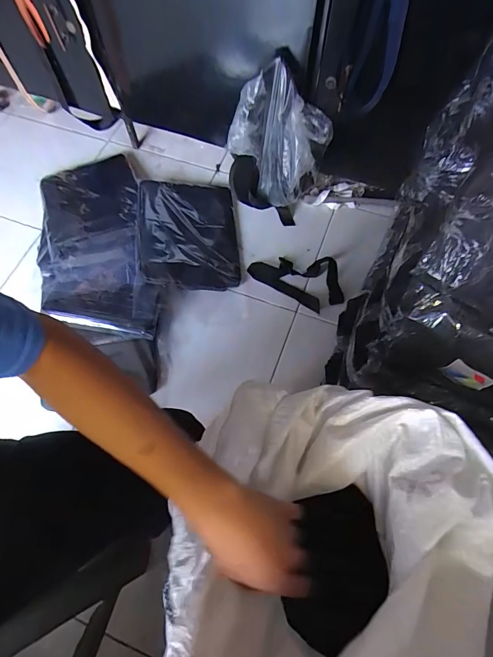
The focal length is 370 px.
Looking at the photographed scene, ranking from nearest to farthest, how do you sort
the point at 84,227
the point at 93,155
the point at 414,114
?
the point at 414,114 → the point at 84,227 → the point at 93,155

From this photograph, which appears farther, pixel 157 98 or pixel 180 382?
pixel 157 98

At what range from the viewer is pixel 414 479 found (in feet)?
1.32

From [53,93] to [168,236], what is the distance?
23.71 inches

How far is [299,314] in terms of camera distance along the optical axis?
1.02 m

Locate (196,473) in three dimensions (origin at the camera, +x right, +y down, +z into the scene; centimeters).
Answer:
(-4.3, 12.3, 31.9)

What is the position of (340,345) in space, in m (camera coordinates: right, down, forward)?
(0.212, 0.039, 0.847)

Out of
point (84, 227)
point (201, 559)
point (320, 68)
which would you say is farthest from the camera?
point (84, 227)

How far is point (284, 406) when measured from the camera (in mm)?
481

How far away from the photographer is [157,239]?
1007mm

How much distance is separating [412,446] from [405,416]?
0.110ft

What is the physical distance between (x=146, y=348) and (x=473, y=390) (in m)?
0.69

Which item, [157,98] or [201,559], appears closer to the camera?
[201,559]

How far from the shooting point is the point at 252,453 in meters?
0.42

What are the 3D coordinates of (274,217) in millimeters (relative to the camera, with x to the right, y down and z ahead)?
(84, -330, 1116)

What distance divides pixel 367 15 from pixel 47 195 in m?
0.95

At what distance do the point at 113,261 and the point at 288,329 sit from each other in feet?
1.63

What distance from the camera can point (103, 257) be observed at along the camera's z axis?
97.7cm

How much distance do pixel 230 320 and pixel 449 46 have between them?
0.73 m

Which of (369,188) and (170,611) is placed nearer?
(170,611)

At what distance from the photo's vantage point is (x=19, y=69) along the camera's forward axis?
111.5 cm

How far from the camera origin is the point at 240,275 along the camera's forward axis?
1.06 m

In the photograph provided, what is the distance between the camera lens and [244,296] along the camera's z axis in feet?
3.36
